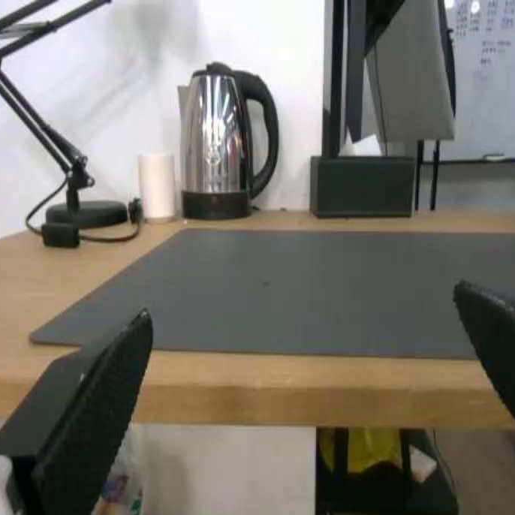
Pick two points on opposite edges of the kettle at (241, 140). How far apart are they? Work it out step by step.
Physical size ≈ 20.3 cm
Edge pixels: (181, 140), (278, 140)
Size in the image = 278 - 181 = 97 px
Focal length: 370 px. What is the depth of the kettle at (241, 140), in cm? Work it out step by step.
Distance = focal length * physical size / size in the image = 370 * 20.3 / 97 = 77.4 cm
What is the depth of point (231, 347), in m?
0.238
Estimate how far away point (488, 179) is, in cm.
270.7
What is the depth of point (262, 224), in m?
0.677
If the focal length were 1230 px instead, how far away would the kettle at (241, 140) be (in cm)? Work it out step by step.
Distance = focal length * physical size / size in the image = 1230 * 20.3 / 97 = 257.4 cm
